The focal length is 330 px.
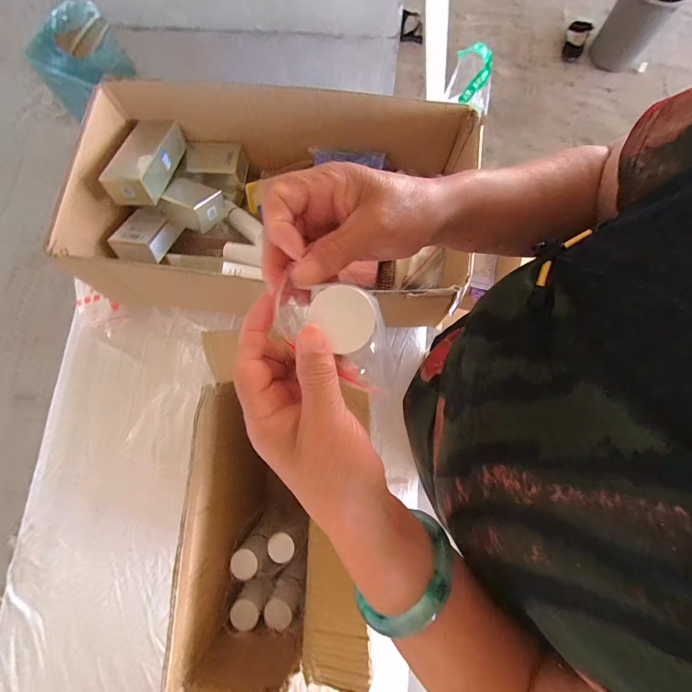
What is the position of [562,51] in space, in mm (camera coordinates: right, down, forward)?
(1077, -1464, 1639)

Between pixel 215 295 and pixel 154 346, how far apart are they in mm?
245

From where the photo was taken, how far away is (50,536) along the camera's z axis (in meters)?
0.656

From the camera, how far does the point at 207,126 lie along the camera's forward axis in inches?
26.32

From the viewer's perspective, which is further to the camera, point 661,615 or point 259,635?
point 259,635

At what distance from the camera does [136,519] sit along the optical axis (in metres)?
0.649

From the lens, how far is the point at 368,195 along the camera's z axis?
0.625 feet

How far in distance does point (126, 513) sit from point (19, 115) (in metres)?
2.273

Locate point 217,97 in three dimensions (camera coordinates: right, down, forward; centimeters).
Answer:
(-23.9, -46.4, 61.5)

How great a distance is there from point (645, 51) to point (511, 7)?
0.707 meters

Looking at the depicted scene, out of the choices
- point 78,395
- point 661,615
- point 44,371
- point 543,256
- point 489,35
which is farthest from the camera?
point 489,35

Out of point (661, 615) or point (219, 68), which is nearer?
point (661, 615)

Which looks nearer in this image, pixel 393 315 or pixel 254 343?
pixel 254 343

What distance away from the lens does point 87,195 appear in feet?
1.974

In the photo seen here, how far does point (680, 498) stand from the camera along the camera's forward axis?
13.8 cm

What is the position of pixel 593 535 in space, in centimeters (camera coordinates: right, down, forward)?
(11.7, 9.0, 15.6)

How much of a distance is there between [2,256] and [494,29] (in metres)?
2.650

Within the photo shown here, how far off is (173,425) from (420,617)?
24.17 inches

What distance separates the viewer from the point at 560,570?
16.5 cm

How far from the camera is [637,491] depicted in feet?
0.493

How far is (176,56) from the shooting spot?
2.419ft

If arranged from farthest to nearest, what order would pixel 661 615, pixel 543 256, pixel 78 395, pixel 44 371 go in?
pixel 44 371 > pixel 78 395 > pixel 543 256 > pixel 661 615

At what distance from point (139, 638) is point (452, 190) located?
90.7 centimetres
